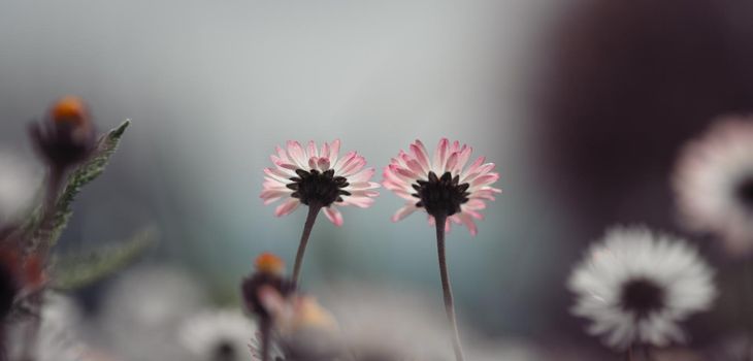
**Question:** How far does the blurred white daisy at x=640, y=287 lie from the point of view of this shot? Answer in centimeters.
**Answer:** 22.5 centimeters from the camera.

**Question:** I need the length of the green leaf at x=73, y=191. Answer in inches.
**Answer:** It measures roughly 1.0 inches.

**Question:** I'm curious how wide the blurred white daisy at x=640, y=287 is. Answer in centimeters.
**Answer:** Best guess: 2.3 centimeters.

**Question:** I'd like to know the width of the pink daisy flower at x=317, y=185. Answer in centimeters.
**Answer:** Just about 2.0 centimeters.

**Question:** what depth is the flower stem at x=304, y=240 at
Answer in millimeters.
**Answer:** Around 185 millimeters.

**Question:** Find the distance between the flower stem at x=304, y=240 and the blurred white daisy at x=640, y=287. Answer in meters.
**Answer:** Best guess: 0.076 meters.

